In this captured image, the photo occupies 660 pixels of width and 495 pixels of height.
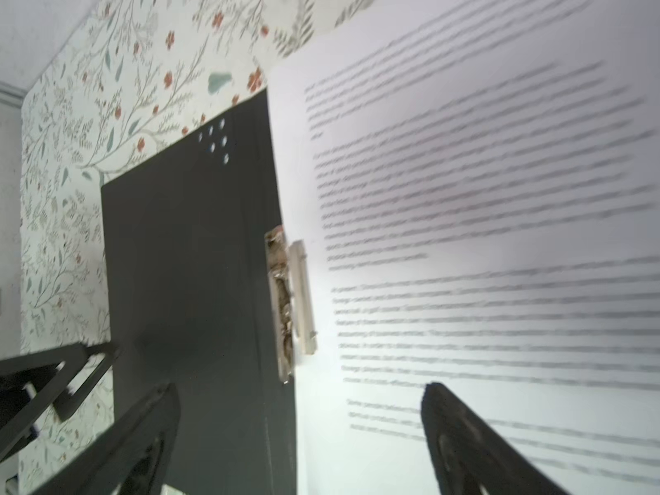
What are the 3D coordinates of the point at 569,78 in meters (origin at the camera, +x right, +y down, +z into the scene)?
(0.107, -0.071, 0.135)

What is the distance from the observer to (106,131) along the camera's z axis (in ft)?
1.076

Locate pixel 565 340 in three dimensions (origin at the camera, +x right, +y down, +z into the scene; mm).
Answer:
(103, 39, 135)

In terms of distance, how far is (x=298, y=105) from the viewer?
198mm

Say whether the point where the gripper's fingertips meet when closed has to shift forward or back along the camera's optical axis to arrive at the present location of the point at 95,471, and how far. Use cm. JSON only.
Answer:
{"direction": "back", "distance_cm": 4.0}

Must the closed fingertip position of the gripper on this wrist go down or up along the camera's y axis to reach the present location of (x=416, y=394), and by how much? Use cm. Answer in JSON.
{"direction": "down", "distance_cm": 2.8}

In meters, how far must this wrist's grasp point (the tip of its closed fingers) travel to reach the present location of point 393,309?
0.088

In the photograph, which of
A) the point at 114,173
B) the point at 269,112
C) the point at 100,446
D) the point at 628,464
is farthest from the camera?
the point at 114,173

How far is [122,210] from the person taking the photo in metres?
0.304

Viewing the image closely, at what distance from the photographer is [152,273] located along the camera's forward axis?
0.894 ft

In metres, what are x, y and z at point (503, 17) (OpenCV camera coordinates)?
(0.086, -0.108, 0.145)

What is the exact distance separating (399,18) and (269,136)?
10.9cm

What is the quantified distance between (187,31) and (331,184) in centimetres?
22.8

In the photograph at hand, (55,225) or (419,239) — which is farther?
(55,225)

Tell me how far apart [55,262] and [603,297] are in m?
0.614

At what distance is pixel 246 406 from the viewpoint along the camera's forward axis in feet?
0.705

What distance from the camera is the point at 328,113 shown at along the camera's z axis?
0.187m

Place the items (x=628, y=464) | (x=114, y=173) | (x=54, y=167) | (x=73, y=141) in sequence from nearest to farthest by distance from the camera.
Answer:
(x=628, y=464) < (x=114, y=173) < (x=73, y=141) < (x=54, y=167)

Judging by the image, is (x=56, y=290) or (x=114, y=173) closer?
(x=114, y=173)

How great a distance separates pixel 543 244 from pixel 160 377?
32.2cm

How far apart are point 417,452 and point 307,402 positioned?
7.1cm

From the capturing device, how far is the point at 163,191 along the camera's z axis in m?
0.268

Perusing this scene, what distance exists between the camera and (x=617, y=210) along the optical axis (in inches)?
5.05

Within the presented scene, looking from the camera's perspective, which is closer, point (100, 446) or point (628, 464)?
point (100, 446)

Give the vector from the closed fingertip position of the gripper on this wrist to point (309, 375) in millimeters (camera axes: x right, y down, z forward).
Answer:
(-4, 34, 96)

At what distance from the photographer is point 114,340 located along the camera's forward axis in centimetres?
30.4

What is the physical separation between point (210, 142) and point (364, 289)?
18.3 cm
